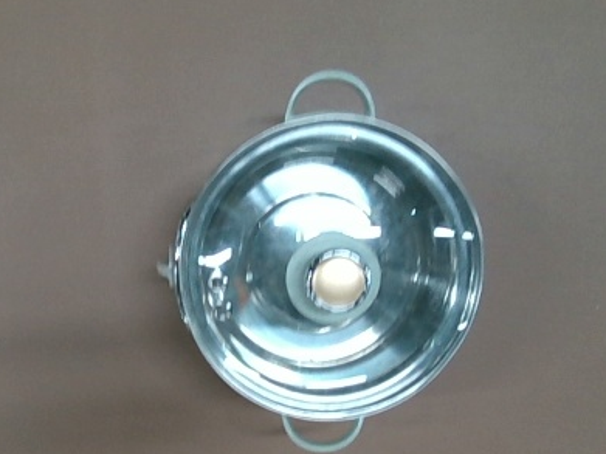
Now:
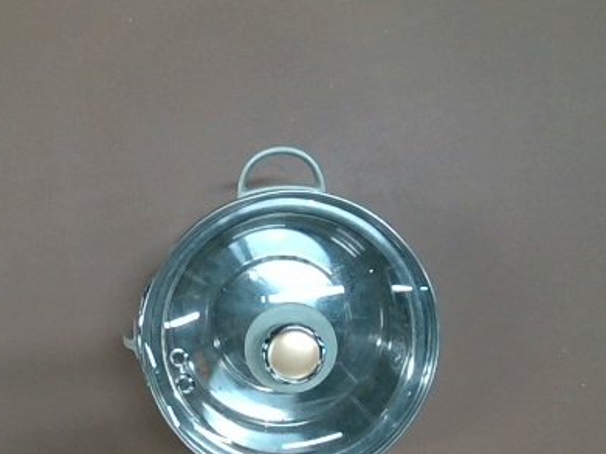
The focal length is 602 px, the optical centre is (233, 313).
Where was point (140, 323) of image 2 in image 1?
[178, 247]
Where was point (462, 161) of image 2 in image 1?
[510, 106]
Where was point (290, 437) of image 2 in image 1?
[323, 373]
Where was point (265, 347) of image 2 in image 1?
[309, 274]
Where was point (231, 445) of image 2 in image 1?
[263, 378]
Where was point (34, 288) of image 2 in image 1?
[65, 215]
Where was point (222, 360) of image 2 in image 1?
[253, 295]
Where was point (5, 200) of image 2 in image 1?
[39, 122]
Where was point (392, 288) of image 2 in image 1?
[434, 232]
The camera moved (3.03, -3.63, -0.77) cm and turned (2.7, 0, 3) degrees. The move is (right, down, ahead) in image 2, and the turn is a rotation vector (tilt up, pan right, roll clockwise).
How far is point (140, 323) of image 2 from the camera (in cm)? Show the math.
In image 1: (178, 247)
Lens distortion: small
Without the rotation = (178, 247) rotated by (-2.7, 0, -3) degrees = (176, 279)
Disparity in y = 279 − 323 = -44 px
Pixels from centre = 279 − 313 = -34 px
Depth = (focal length × move down − pixels from centre × move ahead) ÷ disparity = (602 × (-3.63) − (-34) × (-0.77)) ÷ (-44) = (-2185.26 − 26.18) ÷ (-44) = -2211.44 ÷ (-44) = 50.3 cm
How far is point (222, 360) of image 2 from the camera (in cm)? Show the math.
In image 1: (253, 295)
Lens distortion: small
Without the rotation = (253, 295) rotated by (-2.7, 0, -3) degrees = (253, 322)
Disparity in y = 322 − 360 = -38 px
Pixels from centre = 322 − 313 = 9 px
Depth = (focal length × move down − pixels from centre × move ahead) ÷ disparity = (602 × (-3.63) − 9 × (-0.77)) ÷ (-38) = (-2185.26 − (-6.93)) ÷ (-38) = -2178.33 ÷ (-38) = 57.3 cm
